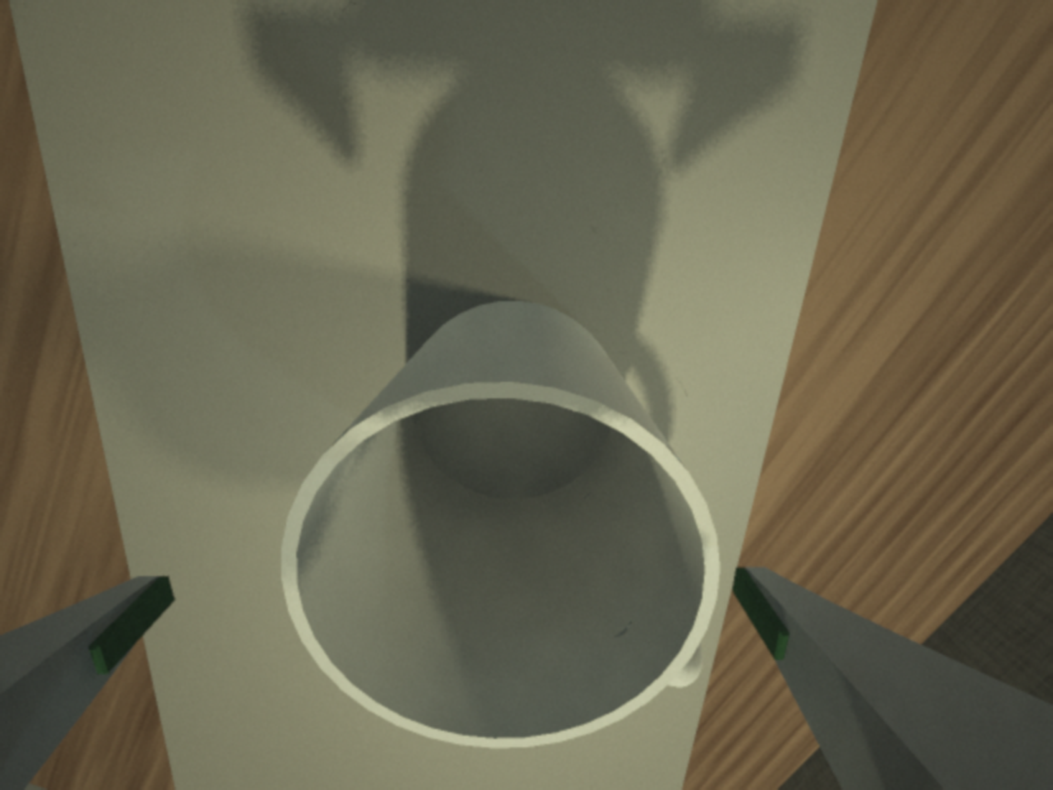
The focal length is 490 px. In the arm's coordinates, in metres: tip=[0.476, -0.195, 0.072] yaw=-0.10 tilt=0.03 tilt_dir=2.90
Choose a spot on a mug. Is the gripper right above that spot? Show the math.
Mug: pixel (502, 540)
Spot straight below the gripper: (494, 389)
Error right in the picture ≈ 0.004 m
Error up in the picture ≈ -0.051 m
Picture right, in the arm's axes = (cos(yaw), sin(yaw)) = (cos(-0.10), sin(-0.10)) = (0.995, -0.100)
Picture up, in the arm's axes = (-sin(yaw), cos(yaw)) = (0.100, 0.995)
Move = error right × picture right + error up × picture up = 0.004 × (0.995, -0.100) + (-0.051) × (0.100, 0.995) = (-0.001, -0.051) m
Goal = tip + move = (0.476, -0.195) + (-0.001, -0.051) = (0.475, -0.246) m
Distance to move = √((-0.001)² + (-0.051)²) = 0.051 m
Lined up (within 0.02 m)? 0.051 ≥ 0.02, so no
